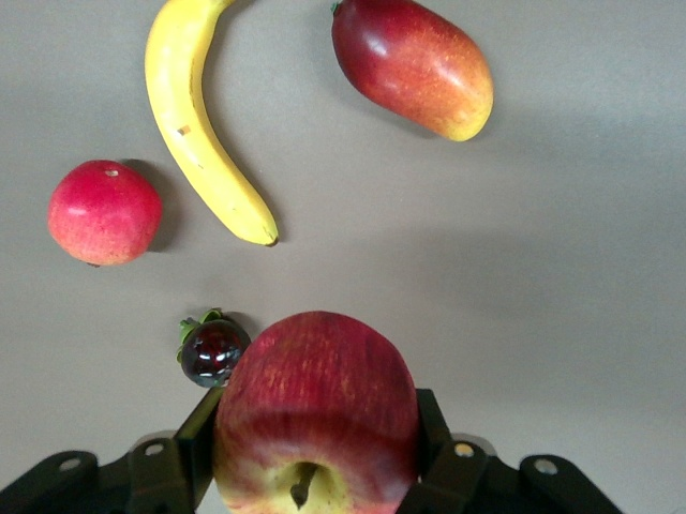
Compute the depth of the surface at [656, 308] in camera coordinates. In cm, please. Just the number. 35.4
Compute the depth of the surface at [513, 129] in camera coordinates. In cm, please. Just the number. 31.1
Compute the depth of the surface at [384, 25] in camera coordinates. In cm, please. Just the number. 24.5
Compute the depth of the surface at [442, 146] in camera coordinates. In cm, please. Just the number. 31.9
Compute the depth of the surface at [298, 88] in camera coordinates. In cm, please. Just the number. 31.2
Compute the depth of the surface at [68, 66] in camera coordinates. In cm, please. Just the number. 31.7
